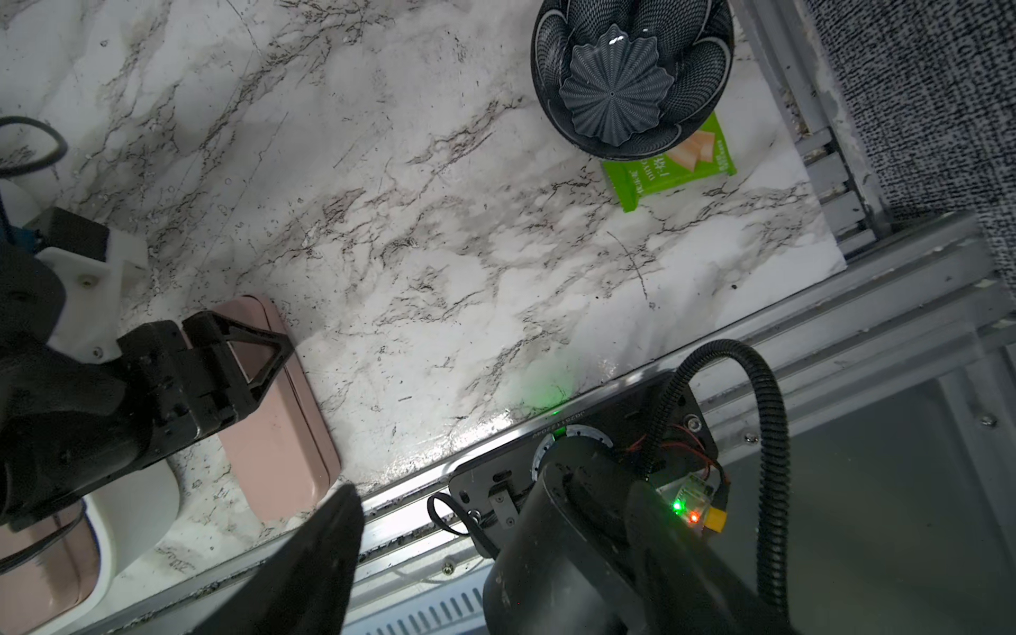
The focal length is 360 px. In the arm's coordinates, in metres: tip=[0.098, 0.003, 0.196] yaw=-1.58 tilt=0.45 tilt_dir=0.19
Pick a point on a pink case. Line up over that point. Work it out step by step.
Pink case: at (280, 448)
Where the gripper would land: (521, 372)
Offset right in the picture: about -0.187 m
Offset up in the picture: about -0.056 m
Picture right, in the arm's axes = (cos(yaw), sin(yaw)) = (cos(-1.58), sin(-1.58)) = (-0.009, -1.000)
Picture up, in the arm's axes = (-sin(yaw), cos(yaw)) = (1.000, -0.009)
Move = offset right * picture right + offset up * picture up = -0.187 * (-0.009, -1.000) + (-0.056) * (1.000, -0.009) = (-0.054, 0.188) m
Target = tip + move = (0.098, 0.003) + (-0.054, 0.188) = (0.044, 0.191) m
Length of the move = sqrt((-0.054)^2 + 0.188^2) = 0.196 m
Lined up before moving (within 0.02 m)? 0.196 >= 0.02, so no
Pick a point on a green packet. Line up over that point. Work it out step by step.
Green packet: at (700, 157)
Where the gripper would land: (521, 372)
Offset right in the picture: about 0.124 m
Offset up in the picture: about 0.147 m
Picture right, in the arm's axes = (cos(yaw), sin(yaw)) = (cos(-1.58), sin(-1.58)) = (-0.009, -1.000)
Picture up, in the arm's axes = (-sin(yaw), cos(yaw)) = (1.000, -0.009)
Move = offset right * picture right + offset up * picture up = 0.124 * (-0.009, -1.000) + 0.147 * (1.000, -0.009) = (0.146, -0.125) m
Target = tip + move = (0.098, 0.003) + (0.146, -0.125) = (0.244, -0.122) m
Length of the move = sqrt(0.146^2 + (-0.125)^2) = 0.192 m
Lined up before moving (within 0.02 m)? 0.192 >= 0.02, so no
